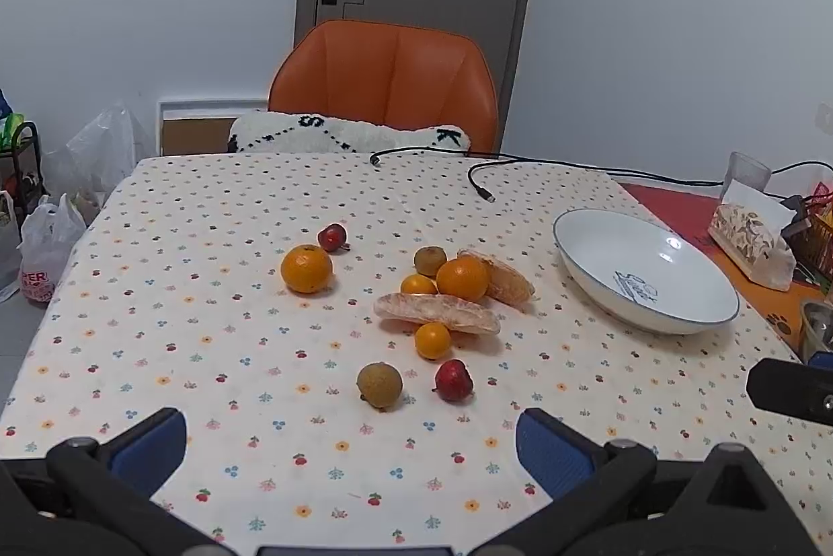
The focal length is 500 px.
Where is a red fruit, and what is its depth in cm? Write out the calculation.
Position in the image: (453, 380)
Opposite edges: (442, 362), (462, 402)
Size in pixels = sqrt((462 - 442)^2 + (402 - 362)^2) = 45 px
Actual size ≈ 2.8 cm
Distance from the camera = focal length * actual size / size in pixels = 500 * 2.8 / 45 = 31.1 cm
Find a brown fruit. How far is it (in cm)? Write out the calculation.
Position in the image: (379, 386)
Opposite edges: (361, 370), (399, 399)
Size in pixels = sqrt((399 - 361)^2 + (399 - 370)^2) = 48 px
Actual size ≈ 2.9 cm
Distance from the camera = focal length * actual size / size in pixels = 500 * 2.9 / 48 = 30.2 cm
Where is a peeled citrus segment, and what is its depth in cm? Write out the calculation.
Position in the image: (436, 313)
Opposite edges: (376, 300), (499, 322)
Size in pixels = sqrt((499 - 376)^2 + (322 - 300)^2) = 125 px
Actual size ≈ 9.0 cm
Distance from the camera = focal length * actual size / size in pixels = 500 * 9.0 / 125 = 36.0 cm
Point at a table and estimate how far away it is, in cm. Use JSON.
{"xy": [103, 382], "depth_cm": 29.2}
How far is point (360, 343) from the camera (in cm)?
35.4
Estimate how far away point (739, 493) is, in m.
0.070
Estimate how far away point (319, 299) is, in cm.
39.3
